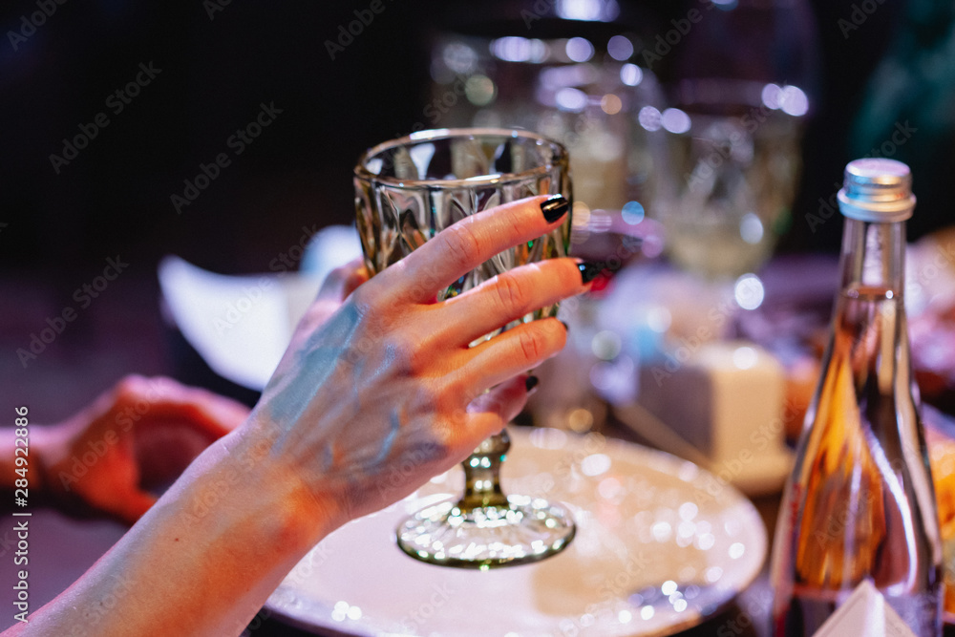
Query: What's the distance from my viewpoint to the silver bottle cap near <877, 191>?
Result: 52 centimetres
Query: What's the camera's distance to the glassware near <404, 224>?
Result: 54 centimetres
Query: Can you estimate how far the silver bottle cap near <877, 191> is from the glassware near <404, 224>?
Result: 17 centimetres
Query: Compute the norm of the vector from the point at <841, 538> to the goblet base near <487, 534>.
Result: 14 centimetres
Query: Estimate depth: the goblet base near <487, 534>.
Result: 58 centimetres
